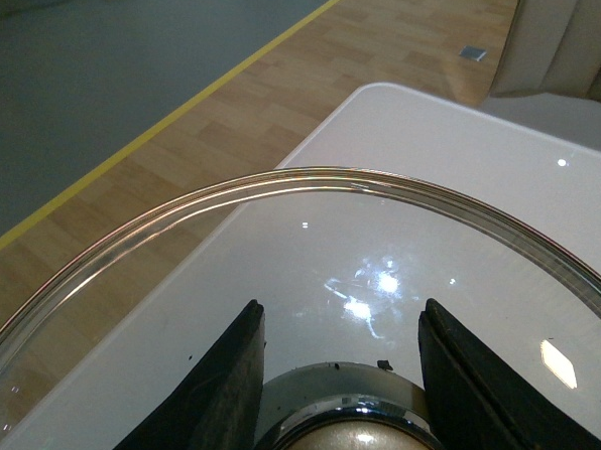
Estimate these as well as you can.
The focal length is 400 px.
Query: camera to point (x=395, y=427) distance pls
Result: 0.074 m, roughly.
Query: what depth is point (x=260, y=115) at
Result: 1.827 m.
Query: depth of point (x=562, y=419)
Result: 0.063 m from the camera.
